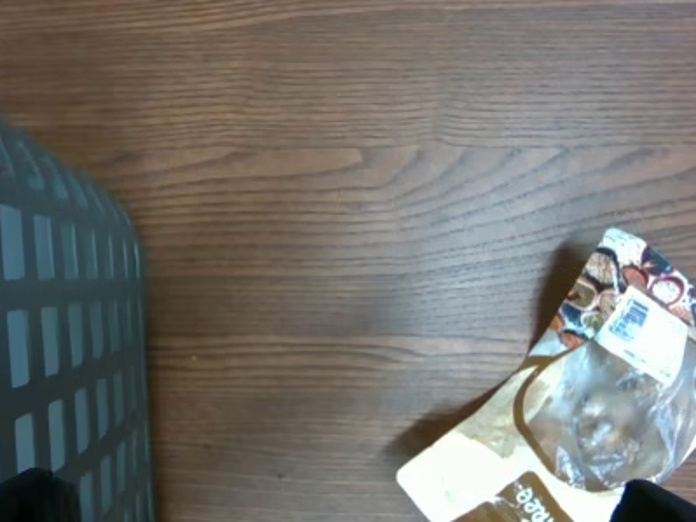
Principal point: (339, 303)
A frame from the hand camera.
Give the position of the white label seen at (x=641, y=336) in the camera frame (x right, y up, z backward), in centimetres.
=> (17.1, -1.8, -31.9)
